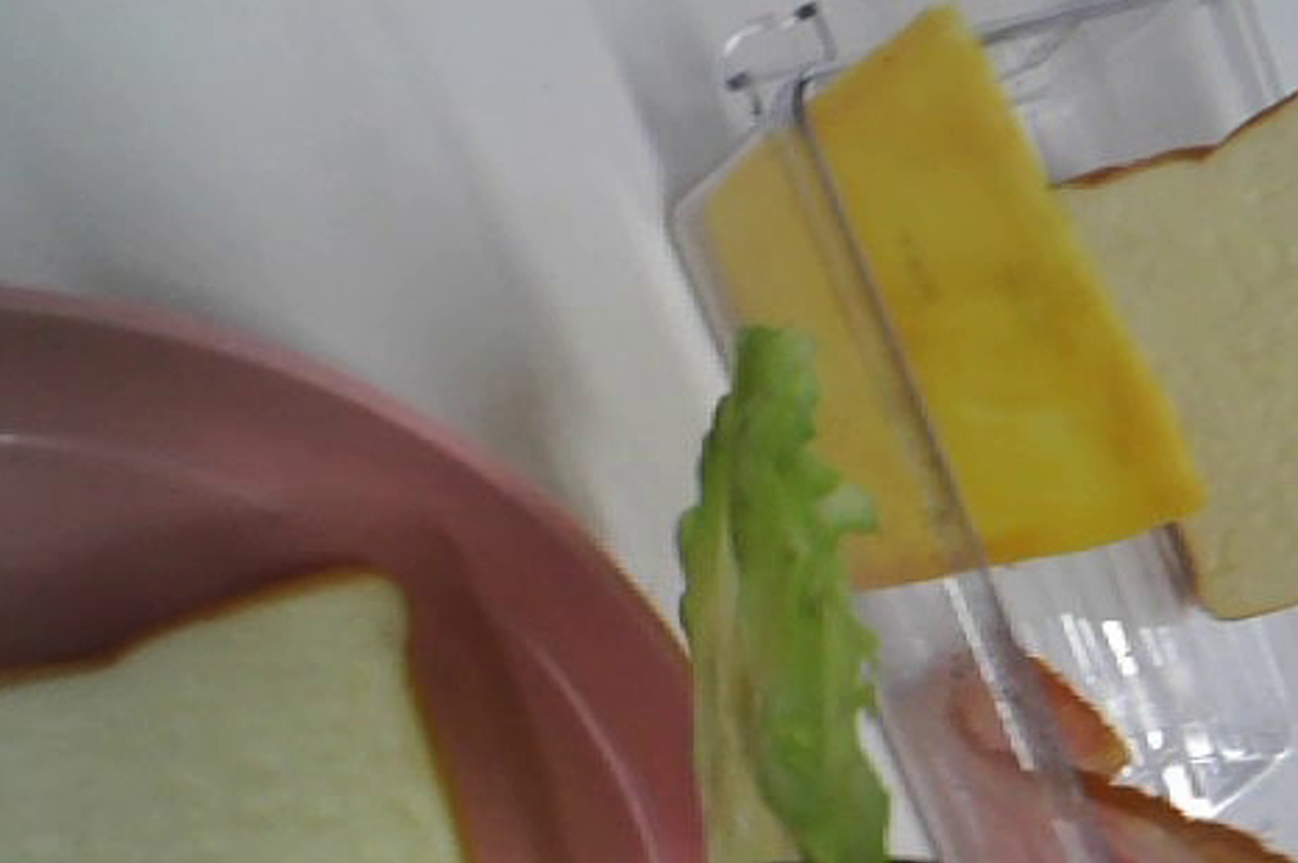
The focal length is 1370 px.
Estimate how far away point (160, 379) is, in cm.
17.8
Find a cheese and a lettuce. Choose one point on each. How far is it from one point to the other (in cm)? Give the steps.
Cheese: at (1045, 405), depth ≈ 20.6 cm
Lettuce: at (811, 766), depth ≈ 10.9 cm
Gap in the image plane ≈ 5.4 cm
Depth gap = 20.6 - 10.9 = 9.7 cm
Total distance = sqrt(gap in the image plane^2 + depth gap^2) = sqrt(5.4^2 + 9.7^2) = 11.1 cm
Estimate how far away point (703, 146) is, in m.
0.267
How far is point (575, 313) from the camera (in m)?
0.246
